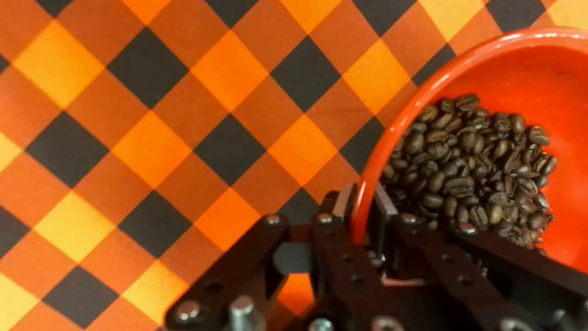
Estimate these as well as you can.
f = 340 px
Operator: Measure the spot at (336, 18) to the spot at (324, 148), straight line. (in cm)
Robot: About 10 centimetres.
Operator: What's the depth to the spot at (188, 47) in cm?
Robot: About 24 centimetres.
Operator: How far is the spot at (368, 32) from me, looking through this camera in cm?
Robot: About 26 centimetres.
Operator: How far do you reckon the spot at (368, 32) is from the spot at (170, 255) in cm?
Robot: About 23 centimetres.
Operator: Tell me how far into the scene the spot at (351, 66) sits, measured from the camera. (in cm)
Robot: About 26 centimetres.
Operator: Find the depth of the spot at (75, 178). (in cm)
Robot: About 25 centimetres.
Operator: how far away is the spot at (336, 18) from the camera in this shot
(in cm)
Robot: About 25 centimetres.
